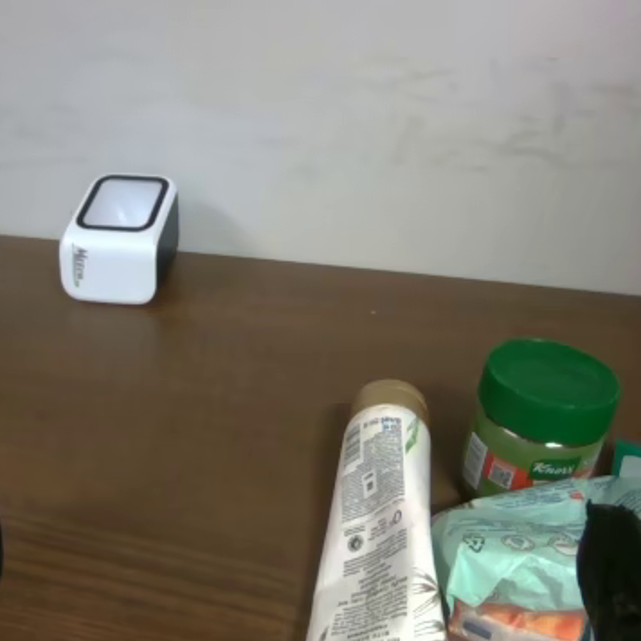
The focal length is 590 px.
the white tube at (379, 595) axial distance ahead of gripper: 10.0 centimetres
side offset from the jaws to the white tube at (379, 595): Right 4.2 centimetres
the green-lidded jar at (551, 389) side-to-side offset from the gripper axis: Right 13.7 centimetres
